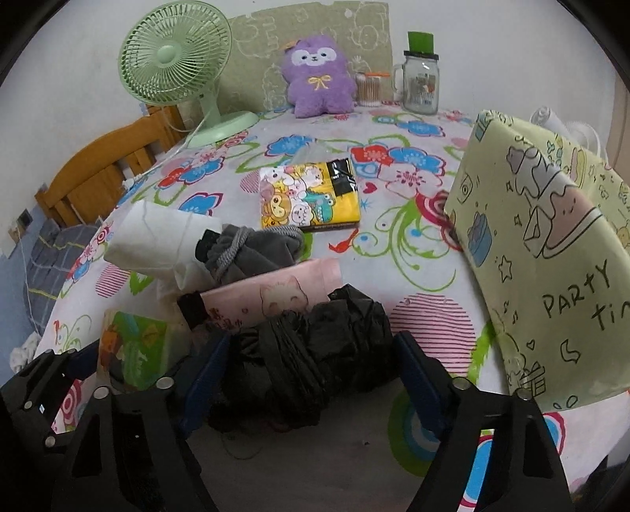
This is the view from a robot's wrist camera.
Q: Which is the far one, the yellow cartoon tissue pack @ (309,197) or the cotton swab box @ (368,89)?
A: the cotton swab box
Q: Distance from the flowered tablecloth @ (394,236) to the point at (430,329)? No need to be exact. Don't use digits.
A: eight centimetres
Q: What's the distance from my viewpoint to the white rolled cloth @ (158,236)? No need to be exact. Don't use digits.
A: fourteen centimetres
Q: Guess how far the grey drawstring pouch @ (252,252) is from the lens. No need to be exact. Don't use digits.
A: fourteen centimetres
Q: depth of the purple plush toy @ (317,75)
No need to be exact. Don't use digits.
A: thirty-five centimetres
Q: Where along the depth axis is the flowered tablecloth @ (394,236), counting from the camera? No need to be exact. Don't use digits.
A: eighteen centimetres
